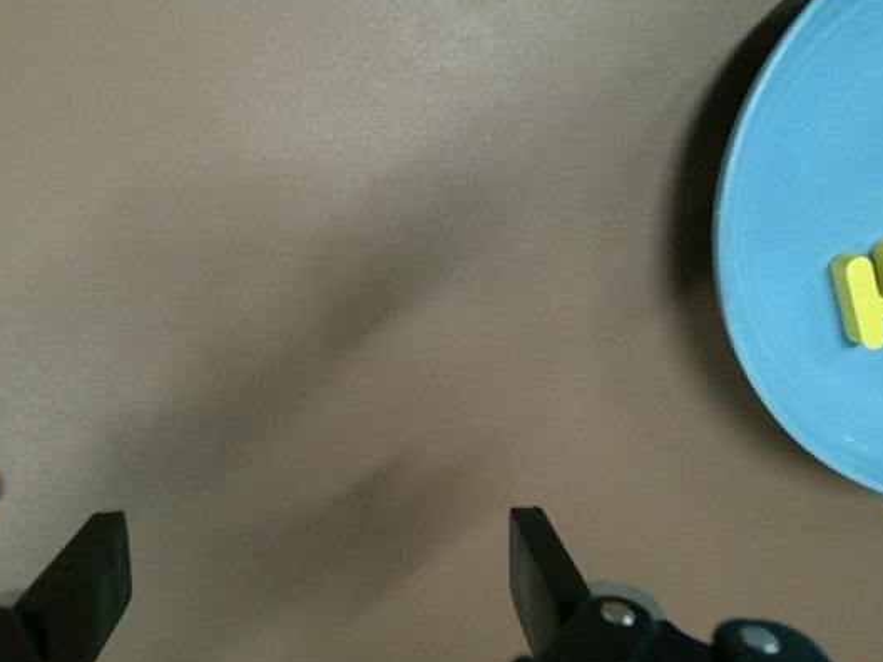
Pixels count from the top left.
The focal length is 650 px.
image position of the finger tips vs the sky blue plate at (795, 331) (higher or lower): Lower
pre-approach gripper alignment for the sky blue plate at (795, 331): Right by 16.2cm / up by 3.6cm
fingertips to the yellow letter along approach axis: 5.6cm
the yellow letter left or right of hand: Right
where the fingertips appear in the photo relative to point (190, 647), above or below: Above
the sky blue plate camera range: 22.4cm
